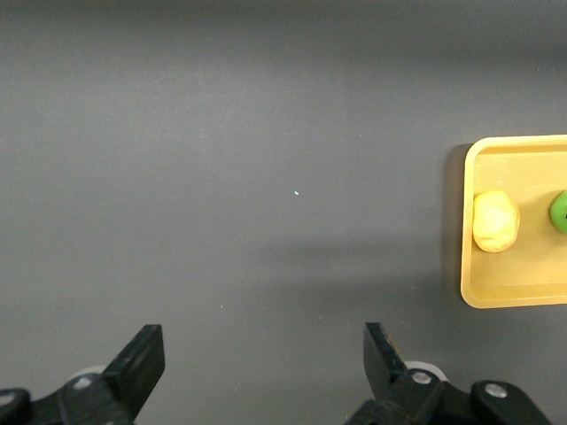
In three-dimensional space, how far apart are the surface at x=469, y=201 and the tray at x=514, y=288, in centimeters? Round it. 18cm
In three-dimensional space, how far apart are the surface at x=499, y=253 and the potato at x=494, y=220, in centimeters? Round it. 9cm
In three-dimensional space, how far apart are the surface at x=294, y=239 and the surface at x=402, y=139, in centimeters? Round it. 23cm
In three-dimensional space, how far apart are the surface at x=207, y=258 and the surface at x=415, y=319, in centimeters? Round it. 35cm
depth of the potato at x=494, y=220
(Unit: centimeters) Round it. 49cm
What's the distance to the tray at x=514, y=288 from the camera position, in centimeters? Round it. 55cm
